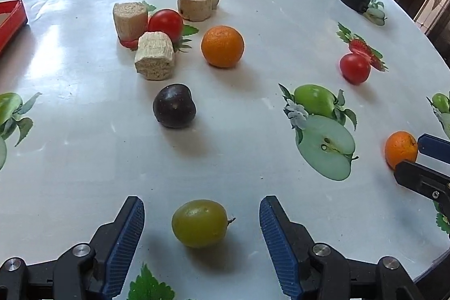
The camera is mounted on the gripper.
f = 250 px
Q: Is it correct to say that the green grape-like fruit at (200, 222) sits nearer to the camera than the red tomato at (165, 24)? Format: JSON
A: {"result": "yes"}
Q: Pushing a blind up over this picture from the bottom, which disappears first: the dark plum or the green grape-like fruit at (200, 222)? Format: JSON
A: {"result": "the green grape-like fruit"}
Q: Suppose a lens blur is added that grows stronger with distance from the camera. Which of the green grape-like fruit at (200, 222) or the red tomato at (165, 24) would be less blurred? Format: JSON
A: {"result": "the green grape-like fruit"}
